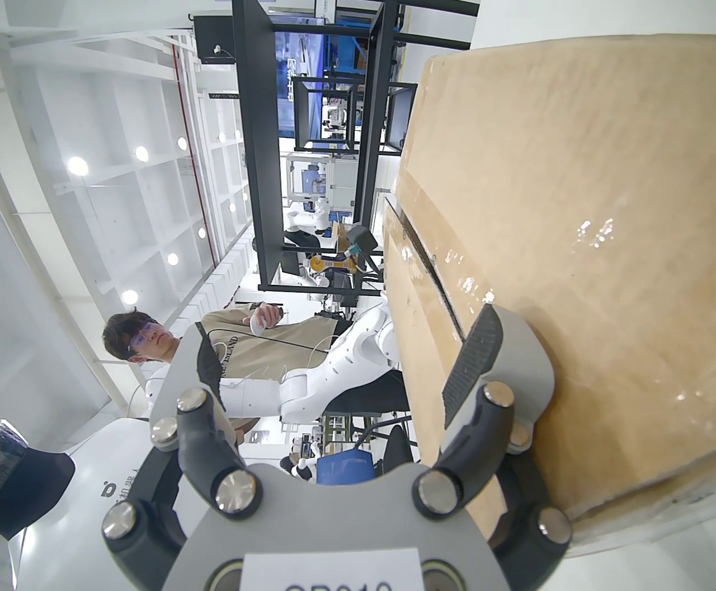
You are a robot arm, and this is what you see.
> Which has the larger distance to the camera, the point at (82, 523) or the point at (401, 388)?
The point at (401, 388)
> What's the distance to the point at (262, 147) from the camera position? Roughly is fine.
77 centimetres
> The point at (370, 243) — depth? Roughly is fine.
43 centimetres
